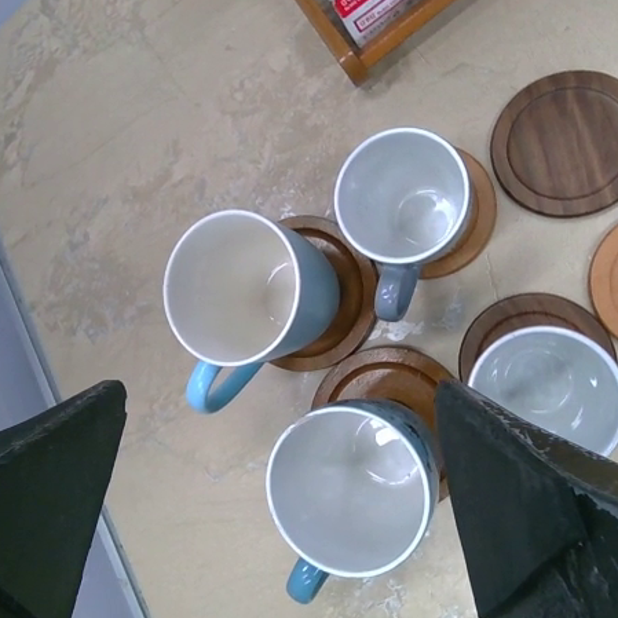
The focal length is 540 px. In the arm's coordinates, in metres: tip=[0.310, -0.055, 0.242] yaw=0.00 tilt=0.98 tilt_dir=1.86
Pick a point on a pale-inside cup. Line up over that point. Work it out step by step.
Pale-inside cup: pixel (348, 494)
Going straight down, the gripper lands at: (421, 367)
Offset right in the picture ≈ -0.039 m
Offset up in the picture ≈ -0.076 m
Picture right, in the arm's axes = (cos(yaw), sin(yaw)) = (cos(0.00), sin(0.00)) = (1.000, 0.000)
Picture up, in the arm's axes = (-sin(yaw), cos(yaw)) = (0.000, 1.000)
Move = offset right × picture right + offset up × picture up = -0.039 × (1.000, 0.000) + (-0.076) × (0.000, 1.000) = (-0.039, -0.076) m
Goal = tip + move = (0.310, -0.055) + (-0.039, -0.076) = (0.271, -0.131) m
Distance to move = √((-0.039)² + (-0.076)²) = 0.085 m
Lined up before moving (within 0.02 m)? 0.085 ≥ 0.02, so no
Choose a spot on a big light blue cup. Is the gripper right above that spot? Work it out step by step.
Big light blue cup: pixel (251, 292)
Going straight down, the gripper lands at: (421, 367)
Offset right in the picture ≈ -0.110 m
Offset up in the picture ≈ 0.050 m
Picture right, in the arm's axes = (cos(yaw), sin(yaw)) = (cos(0.00), sin(0.00)) = (1.000, 0.000)
Picture up, in the arm's axes = (-sin(yaw), cos(yaw)) = (0.000, 1.000)
Move = offset right × picture right + offset up × picture up = -0.110 × (1.000, 0.000) + 0.050 × (0.000, 1.000) = (-0.110, 0.050) m
Goal = tip + move = (0.310, -0.055) + (-0.110, 0.050) = (0.200, -0.005) m
Distance to move = √((-0.110)² + 0.050²) = 0.121 m
Lined up (within 0.02 m)? 0.121 ≥ 0.02, so no
